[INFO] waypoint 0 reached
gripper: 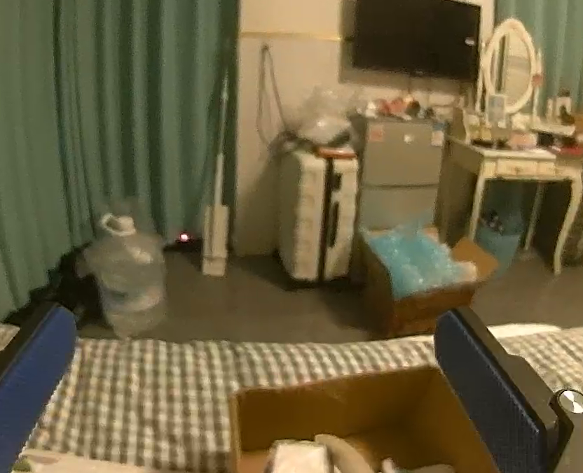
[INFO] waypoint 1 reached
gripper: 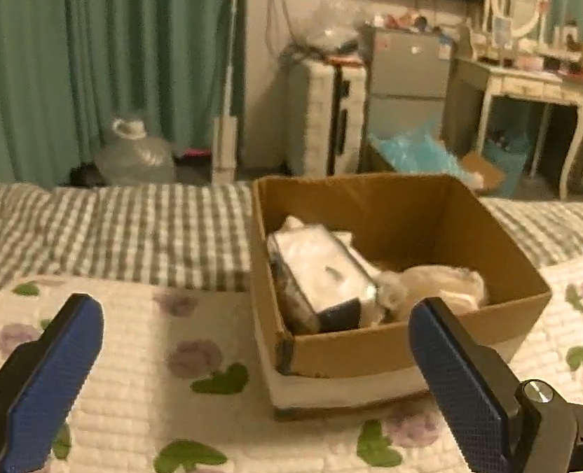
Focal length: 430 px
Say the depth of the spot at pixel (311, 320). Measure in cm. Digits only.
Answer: 26
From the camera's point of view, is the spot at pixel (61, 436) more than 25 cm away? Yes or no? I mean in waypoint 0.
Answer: yes
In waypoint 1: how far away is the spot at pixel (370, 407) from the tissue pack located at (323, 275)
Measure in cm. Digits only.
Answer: 13
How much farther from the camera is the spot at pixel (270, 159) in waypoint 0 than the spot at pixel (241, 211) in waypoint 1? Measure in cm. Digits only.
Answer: 163
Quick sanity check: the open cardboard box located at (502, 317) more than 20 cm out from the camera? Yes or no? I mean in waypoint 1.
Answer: yes
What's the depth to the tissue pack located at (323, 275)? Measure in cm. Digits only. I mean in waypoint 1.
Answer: 28
